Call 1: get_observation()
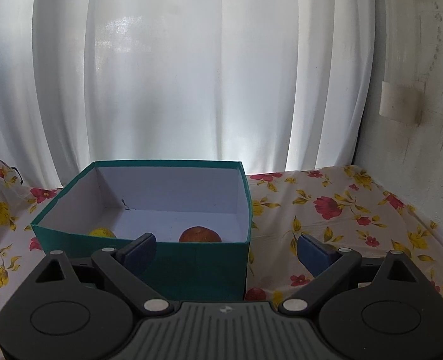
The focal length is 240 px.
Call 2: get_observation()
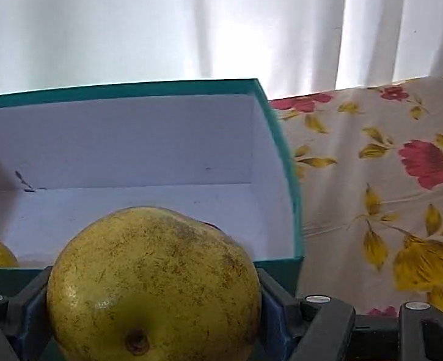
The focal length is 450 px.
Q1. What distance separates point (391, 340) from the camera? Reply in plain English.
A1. It's 3.4 inches away.

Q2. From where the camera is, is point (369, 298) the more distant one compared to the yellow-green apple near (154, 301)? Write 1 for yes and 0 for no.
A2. 1

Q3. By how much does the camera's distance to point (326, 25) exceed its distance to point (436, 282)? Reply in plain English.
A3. 7.6 inches, approximately.

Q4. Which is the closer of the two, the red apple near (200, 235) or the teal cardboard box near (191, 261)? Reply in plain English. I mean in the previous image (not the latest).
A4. the teal cardboard box

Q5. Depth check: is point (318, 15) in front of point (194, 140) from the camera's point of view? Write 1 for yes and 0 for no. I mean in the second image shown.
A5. 0

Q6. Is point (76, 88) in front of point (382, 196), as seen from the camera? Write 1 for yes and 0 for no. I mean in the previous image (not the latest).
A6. 1

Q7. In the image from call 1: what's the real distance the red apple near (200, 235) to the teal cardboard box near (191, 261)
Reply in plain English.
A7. Looks like 3.2 inches.

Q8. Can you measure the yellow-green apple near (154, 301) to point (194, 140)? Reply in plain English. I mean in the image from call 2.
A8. approx 12.5 inches

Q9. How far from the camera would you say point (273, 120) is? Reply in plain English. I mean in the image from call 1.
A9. About 21.0 inches from the camera.

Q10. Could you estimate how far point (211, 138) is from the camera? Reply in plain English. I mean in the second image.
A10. It's roughly 15.9 inches from the lens.

